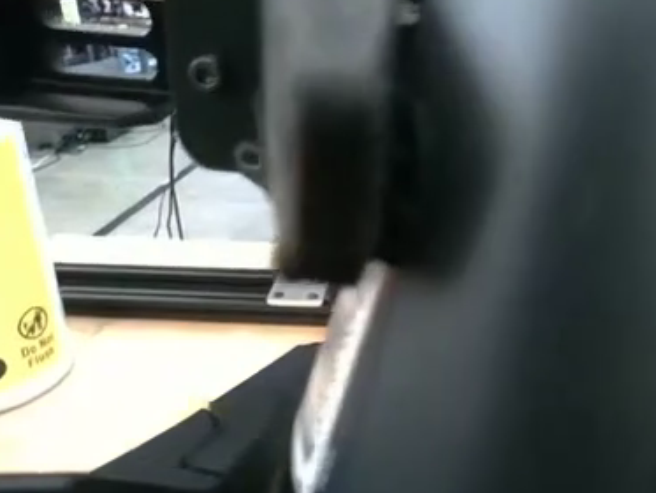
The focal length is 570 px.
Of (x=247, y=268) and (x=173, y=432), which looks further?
(x=247, y=268)

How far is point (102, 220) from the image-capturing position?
10.773ft

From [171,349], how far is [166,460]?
454 mm

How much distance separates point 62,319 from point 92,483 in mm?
465

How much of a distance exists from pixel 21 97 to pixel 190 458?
0.088 meters

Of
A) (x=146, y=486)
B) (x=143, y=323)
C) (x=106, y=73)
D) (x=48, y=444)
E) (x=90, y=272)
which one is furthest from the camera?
(x=90, y=272)

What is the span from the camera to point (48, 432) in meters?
0.411

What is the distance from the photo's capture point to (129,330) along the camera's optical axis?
20.87 inches

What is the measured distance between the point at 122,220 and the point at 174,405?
9.984 ft

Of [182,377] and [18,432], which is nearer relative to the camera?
[18,432]

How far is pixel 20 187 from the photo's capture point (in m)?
0.406

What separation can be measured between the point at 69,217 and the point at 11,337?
10.406 ft

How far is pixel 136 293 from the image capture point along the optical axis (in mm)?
558

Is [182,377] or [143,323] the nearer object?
[182,377]

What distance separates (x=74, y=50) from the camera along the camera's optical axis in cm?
11.5

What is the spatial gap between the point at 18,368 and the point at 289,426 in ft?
1.353

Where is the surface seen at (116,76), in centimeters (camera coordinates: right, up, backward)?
(-4.0, 3.3, -11.6)

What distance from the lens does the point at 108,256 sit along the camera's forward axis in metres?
0.651

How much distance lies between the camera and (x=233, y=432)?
69 millimetres

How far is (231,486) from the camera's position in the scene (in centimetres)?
6.1

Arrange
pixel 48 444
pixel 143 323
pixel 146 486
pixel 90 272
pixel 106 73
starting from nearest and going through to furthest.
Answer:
pixel 146 486 → pixel 106 73 → pixel 48 444 → pixel 143 323 → pixel 90 272

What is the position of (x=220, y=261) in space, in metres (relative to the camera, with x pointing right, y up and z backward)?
(-0.111, -0.016, -0.627)

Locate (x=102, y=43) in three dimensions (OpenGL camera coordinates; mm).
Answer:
(-41, 38, -112)
